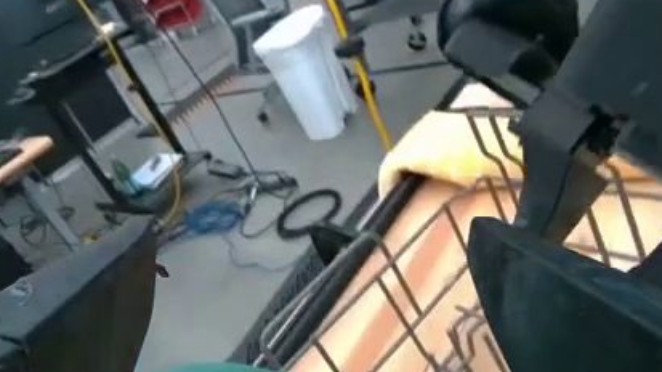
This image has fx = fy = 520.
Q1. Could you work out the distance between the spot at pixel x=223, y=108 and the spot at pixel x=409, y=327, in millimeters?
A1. 3728

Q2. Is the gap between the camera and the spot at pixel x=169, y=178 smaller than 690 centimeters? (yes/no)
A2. yes

